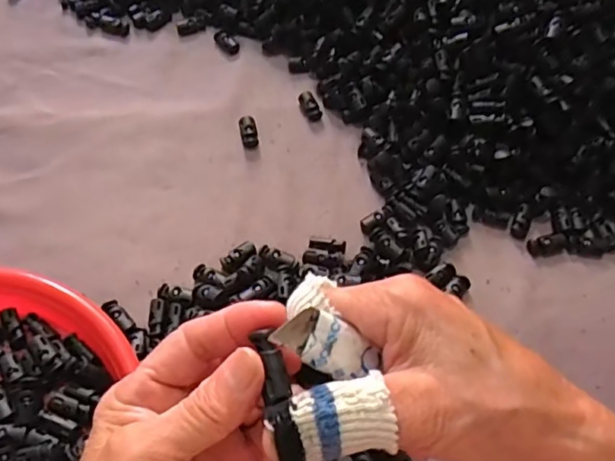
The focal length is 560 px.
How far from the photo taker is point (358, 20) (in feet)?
1.670

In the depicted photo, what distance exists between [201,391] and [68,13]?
1.575 feet

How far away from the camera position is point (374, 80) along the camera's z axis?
49.1cm

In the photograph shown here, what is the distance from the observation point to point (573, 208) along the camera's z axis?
1.483 feet

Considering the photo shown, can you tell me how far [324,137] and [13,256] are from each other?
26.3 cm

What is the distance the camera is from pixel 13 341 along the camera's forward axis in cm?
36.4

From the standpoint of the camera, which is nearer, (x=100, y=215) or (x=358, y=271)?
(x=358, y=271)

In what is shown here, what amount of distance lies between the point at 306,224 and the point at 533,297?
0.176m

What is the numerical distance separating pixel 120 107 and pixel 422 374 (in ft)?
1.264

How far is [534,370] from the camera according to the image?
7.89 inches

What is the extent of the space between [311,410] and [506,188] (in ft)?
1.029

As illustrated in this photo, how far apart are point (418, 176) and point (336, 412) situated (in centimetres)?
28.8

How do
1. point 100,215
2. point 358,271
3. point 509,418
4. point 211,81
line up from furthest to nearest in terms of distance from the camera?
point 211,81 → point 100,215 → point 358,271 → point 509,418

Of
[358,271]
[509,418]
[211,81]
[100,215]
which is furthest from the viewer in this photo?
[211,81]

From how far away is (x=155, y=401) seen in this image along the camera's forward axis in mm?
213

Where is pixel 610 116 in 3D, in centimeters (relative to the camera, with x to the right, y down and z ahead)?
(24.0, -9.1, 45.3)

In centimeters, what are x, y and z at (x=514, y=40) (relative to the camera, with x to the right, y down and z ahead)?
(16.6, -15.2, 45.6)

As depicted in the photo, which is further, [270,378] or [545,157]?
[545,157]

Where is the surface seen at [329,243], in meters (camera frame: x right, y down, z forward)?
(0.016, 0.009, 0.416)

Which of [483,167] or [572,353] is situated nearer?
[572,353]

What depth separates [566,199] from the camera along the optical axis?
45.3 cm

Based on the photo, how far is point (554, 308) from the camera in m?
0.413

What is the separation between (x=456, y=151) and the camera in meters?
0.447
